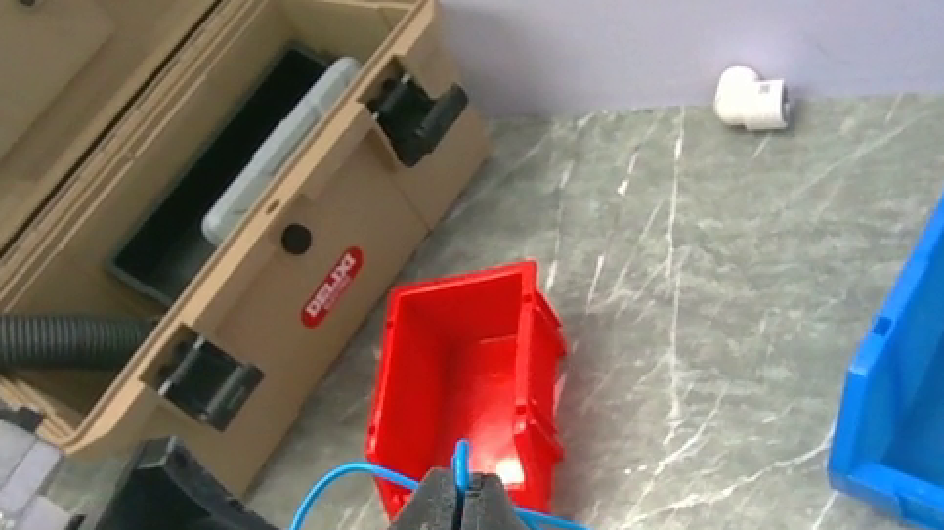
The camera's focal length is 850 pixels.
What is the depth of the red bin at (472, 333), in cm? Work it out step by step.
True span ≈ 12.9 cm
Opposite edges: (382, 361), (554, 389)
Apparent span = √((554 − 382)² + (389 − 361)²) = 174 px
Depth = focal length × true span ÷ apparent span = 850 × 12.9 ÷ 174 = 63.0 cm
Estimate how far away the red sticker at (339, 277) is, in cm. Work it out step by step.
True span ≈ 7.5 cm
Opposite edges: (305, 323), (360, 251)
Apparent span = √((360 − 305)² + (323 − 251)²) = 91 px
Depth = focal length × true span ÷ apparent span = 850 × 7.5 ÷ 91 = 70.1 cm
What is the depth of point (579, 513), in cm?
59.2
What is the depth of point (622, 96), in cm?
76.4
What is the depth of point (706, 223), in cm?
66.8
